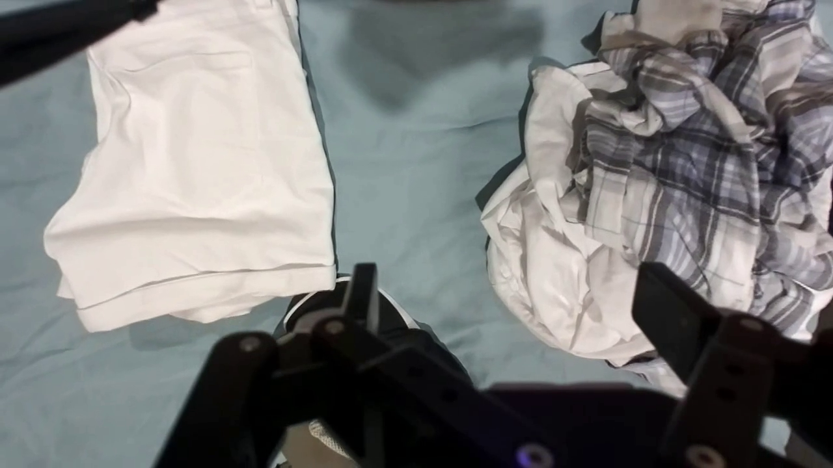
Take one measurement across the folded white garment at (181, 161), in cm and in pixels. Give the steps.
Actual span ≈ 22.5 cm
Edge pixels: (82, 170), (324, 150)
Apparent span = √((324 - 82)² + (170 - 150)²) = 243 px
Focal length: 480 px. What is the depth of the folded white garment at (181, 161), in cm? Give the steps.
Depth = focal length · actual span / apparent span = 480 · 22.5 / 243 = 44.4 cm
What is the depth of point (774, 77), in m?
0.376
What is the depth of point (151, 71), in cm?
44.7
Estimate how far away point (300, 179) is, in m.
0.472
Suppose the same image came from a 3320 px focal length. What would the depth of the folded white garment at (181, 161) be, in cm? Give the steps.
Depth = focal length · actual span / apparent span = 3320 · 22.5 / 243 = 307.4 cm
